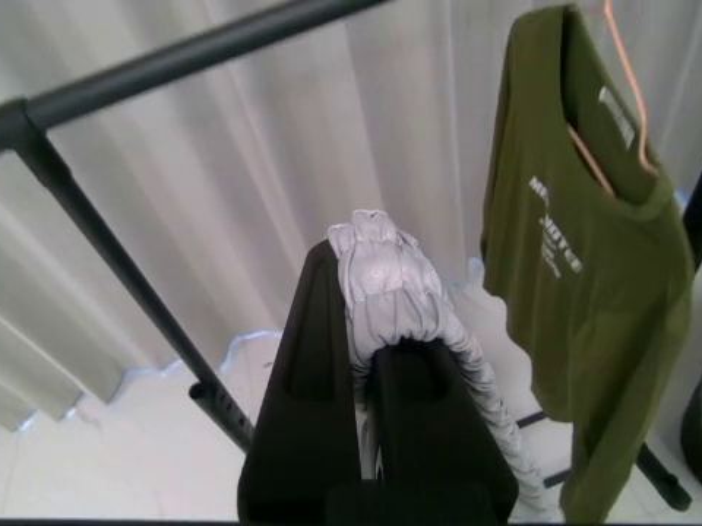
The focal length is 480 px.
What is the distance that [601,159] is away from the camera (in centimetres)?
47.5

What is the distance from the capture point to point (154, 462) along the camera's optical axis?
134.2cm

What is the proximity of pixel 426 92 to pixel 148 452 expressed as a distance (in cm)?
127.2

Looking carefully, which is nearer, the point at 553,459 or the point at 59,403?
the point at 553,459

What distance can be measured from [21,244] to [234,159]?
0.582 m

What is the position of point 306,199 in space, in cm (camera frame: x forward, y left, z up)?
(124.0, 11.9, 16.6)

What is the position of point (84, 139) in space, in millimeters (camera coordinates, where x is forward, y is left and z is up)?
(954, 568, 264)

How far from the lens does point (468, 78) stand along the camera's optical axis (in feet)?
3.673

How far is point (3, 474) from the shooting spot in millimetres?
1387

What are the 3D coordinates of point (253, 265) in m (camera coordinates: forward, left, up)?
(1.365, 0.285, -0.007)

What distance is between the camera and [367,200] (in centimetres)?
131.4

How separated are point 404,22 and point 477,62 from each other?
20.1 cm

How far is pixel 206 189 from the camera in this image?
1.143 meters

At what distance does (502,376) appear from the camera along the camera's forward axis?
4.348ft

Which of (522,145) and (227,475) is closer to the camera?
(522,145)

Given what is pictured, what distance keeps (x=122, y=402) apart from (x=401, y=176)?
1155mm

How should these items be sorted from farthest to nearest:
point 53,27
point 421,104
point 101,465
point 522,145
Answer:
1. point 101,465
2. point 421,104
3. point 53,27
4. point 522,145

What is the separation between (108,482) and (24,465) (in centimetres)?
33.8

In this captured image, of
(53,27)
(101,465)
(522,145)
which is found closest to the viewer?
(522,145)

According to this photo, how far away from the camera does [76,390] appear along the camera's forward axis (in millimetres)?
1490

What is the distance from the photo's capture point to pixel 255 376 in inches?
58.40

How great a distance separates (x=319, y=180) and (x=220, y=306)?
0.538 metres

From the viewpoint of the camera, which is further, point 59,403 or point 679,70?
point 59,403
